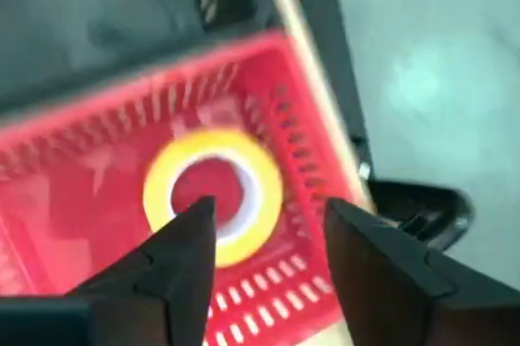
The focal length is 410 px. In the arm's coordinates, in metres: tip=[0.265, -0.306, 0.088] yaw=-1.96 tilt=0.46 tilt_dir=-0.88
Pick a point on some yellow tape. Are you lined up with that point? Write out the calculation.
Yellow tape: at (225, 145)
Going straight down, the gripper lands at: (212, 192)
Gap right in the image ≈ 0.001 m
Gap up in the image ≈ 0.023 m
Image right, in the arm's axes = (cos(yaw), sin(yaw)) = (cos(-1.96), sin(-1.96)) = (-0.379, -0.925)
Image up, in the arm's axes = (-sin(yaw), cos(yaw)) = (0.925, -0.379)
Move = gap right × image right + gap up × image up = 0.001 × (-0.379, -0.925) + 0.023 × (0.925, -0.379) = (0.021, -0.010) m
New position = tip + move = (0.265, -0.306) + (0.021, -0.010) = (0.286, -0.316) m
Length of the move = √(0.021² + (-0.010)²) = 0.023 m
Lined up (within 0.02 m)? 0.023 ≥ 0.02, so no
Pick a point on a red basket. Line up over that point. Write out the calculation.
Red basket: at (10, 217)
Going straight down, the gripper lands at: (212, 192)
Gap right in the image ≈ -0.093 m
Gap up in the image ≈ -0.010 m
Image right, in the arm's axes = (cos(yaw), sin(yaw)) = (cos(-1.96), sin(-1.96)) = (-0.379, -0.925)
Image up, in the arm's axes = (-sin(yaw), cos(yaw)) = (0.925, -0.379)
Move = gap right × image right + gap up × image up = -0.093 × (-0.379, -0.925) + (-0.010) × (0.925, -0.379) = (0.026, 0.090) m
New position = tip + move = (0.265, -0.306) + (0.026, 0.090) = (0.291, -0.216) m
Length of the move = √(0.026² + 0.090²) = 0.094 m
Lined up before the move (within 0.02 m)? 0.094 ≥ 0.02, so no
